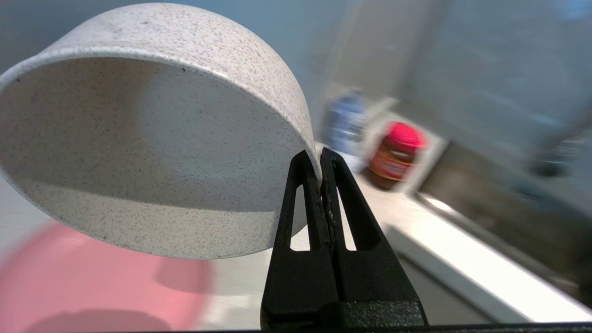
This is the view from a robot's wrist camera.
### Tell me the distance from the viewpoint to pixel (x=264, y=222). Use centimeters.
18.8

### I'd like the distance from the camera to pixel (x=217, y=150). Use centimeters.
19.6

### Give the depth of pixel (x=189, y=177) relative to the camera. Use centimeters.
19.8

